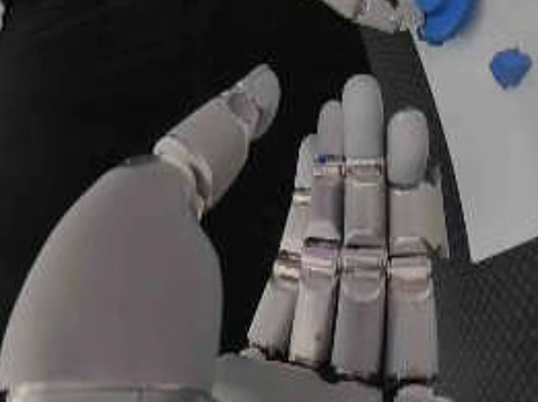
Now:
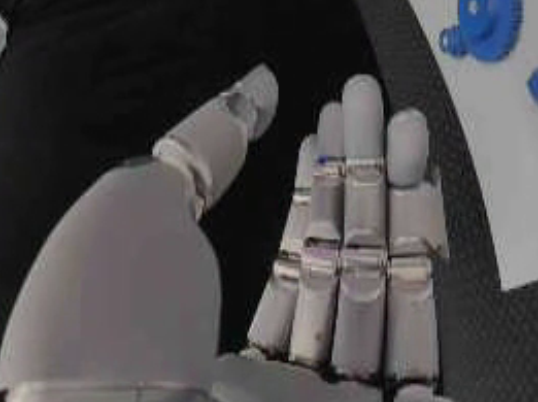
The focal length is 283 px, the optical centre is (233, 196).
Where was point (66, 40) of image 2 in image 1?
[65, 21]
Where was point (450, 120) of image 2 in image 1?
[427, 103]
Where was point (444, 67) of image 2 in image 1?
[422, 54]
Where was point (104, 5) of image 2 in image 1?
out of view
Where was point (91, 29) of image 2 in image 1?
[89, 11]
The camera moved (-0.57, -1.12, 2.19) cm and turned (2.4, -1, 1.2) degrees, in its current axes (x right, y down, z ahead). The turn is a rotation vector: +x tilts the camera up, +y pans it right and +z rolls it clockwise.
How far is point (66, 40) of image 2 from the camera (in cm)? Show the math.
In image 1: (65, 21)
Lens distortion: too large to triangulate
Depth: about 121.8 cm
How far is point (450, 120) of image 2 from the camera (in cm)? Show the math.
In image 1: (427, 103)
Lens distortion: too large to triangulate
Depth: about 20.6 cm
